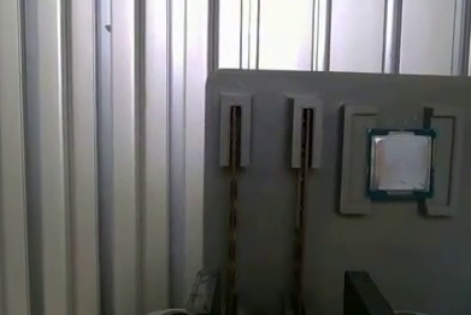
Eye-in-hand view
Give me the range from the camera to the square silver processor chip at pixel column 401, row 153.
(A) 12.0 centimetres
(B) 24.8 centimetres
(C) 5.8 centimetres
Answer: (B) 24.8 centimetres
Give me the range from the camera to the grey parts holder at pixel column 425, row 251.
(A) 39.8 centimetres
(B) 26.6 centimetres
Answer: (B) 26.6 centimetres
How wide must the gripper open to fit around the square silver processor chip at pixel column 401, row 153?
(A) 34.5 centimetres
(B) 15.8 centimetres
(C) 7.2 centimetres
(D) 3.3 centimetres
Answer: (D) 3.3 centimetres
